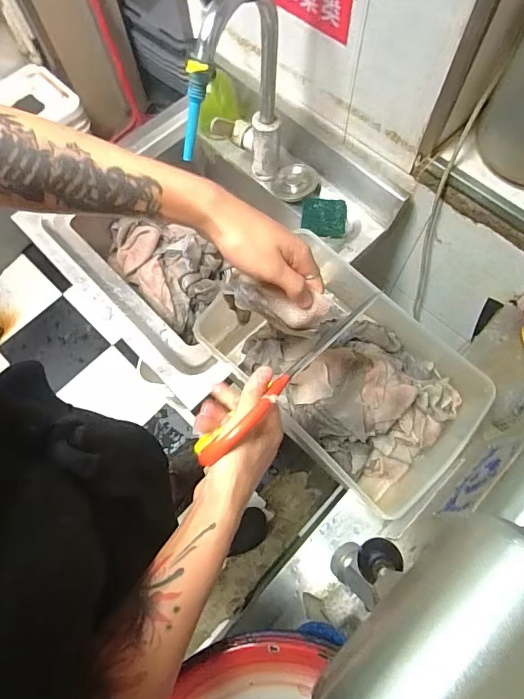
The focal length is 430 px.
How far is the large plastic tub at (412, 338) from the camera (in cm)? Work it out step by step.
Edges: (218, 295), (435, 483)
Physical size ≈ 41.6 cm
Apparent size = √((435 − 218)² + (483 − 295)²) = 287 px
Depth = focal length × physical size ÷ apparent size = 430 × 41.6 ÷ 287 = 62.3 cm
